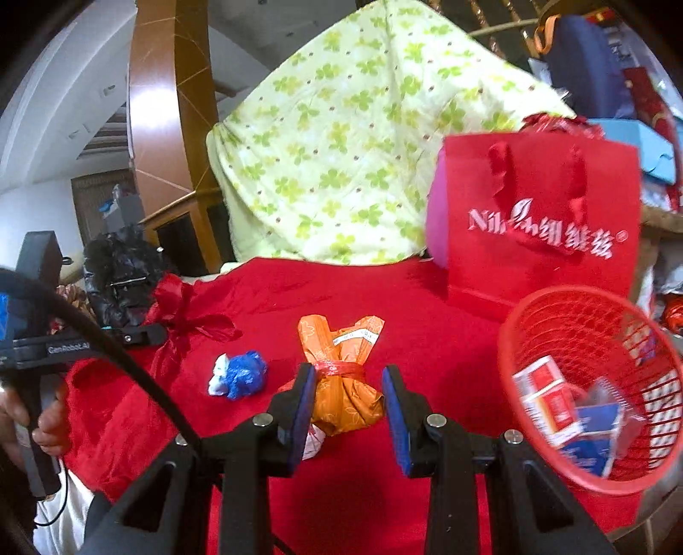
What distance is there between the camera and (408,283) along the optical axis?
0.643 meters

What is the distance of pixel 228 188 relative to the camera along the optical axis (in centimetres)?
105.8

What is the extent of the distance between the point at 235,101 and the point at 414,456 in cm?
451.5

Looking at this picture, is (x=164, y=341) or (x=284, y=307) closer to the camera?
(x=164, y=341)

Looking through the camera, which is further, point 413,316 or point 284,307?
point 284,307

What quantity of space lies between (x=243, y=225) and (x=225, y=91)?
3338 millimetres

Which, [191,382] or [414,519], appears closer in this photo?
[414,519]

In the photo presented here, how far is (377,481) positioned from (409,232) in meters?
0.865

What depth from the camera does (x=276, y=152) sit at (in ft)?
3.256

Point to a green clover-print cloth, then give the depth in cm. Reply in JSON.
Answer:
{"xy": [350, 141], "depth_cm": 94.8}

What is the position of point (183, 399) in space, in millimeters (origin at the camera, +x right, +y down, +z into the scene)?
(-305, 186, 401)

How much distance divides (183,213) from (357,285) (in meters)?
0.872

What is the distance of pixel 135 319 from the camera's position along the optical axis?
2.027ft

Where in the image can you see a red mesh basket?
[550, 308]

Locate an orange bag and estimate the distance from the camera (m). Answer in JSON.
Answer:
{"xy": [345, 384], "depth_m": 0.121}

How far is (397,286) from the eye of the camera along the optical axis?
2.079 ft

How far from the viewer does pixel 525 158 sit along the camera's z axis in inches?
10.80

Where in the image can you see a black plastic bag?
(119, 268)

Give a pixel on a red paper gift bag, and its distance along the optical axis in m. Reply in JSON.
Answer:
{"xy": [538, 222], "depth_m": 0.304}

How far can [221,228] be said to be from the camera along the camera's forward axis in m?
1.122

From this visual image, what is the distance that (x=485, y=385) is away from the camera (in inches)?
11.99

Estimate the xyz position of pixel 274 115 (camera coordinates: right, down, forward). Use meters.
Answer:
(-0.323, -0.836, 0.939)
